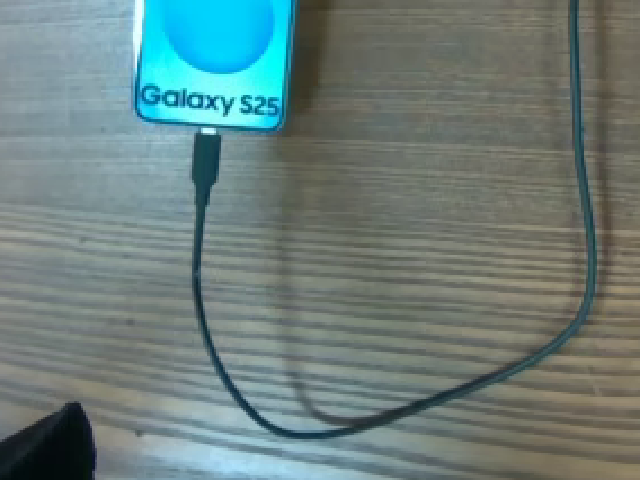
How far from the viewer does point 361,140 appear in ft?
1.18

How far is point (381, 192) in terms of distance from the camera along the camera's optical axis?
0.36 m

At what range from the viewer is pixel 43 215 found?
440mm

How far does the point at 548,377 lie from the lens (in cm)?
33.3

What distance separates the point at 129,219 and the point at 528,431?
0.24 meters

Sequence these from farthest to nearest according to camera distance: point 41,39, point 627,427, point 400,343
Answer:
point 41,39 > point 400,343 > point 627,427

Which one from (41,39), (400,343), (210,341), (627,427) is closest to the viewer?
(627,427)

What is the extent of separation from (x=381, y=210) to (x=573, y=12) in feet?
0.43

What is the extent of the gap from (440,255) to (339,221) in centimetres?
5.4

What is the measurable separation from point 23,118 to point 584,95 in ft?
1.03

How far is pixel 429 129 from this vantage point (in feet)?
1.14

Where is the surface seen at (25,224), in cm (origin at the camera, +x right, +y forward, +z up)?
(-16.6, 44.5, 1.0)

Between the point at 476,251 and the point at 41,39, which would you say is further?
the point at 41,39

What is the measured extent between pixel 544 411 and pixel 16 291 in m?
0.30

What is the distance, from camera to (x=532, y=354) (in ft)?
1.10

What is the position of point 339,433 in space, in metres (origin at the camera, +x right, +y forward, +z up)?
(0.011, 0.377, -0.097)

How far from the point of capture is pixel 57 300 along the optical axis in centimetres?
44.0

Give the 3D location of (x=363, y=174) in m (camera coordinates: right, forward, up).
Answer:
(0.023, 0.361, 0.032)

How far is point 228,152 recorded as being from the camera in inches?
15.35

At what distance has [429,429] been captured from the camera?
35.7 centimetres

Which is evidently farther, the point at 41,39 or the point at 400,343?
the point at 41,39

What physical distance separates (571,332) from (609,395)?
0.108 feet

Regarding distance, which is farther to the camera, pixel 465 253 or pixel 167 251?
pixel 167 251
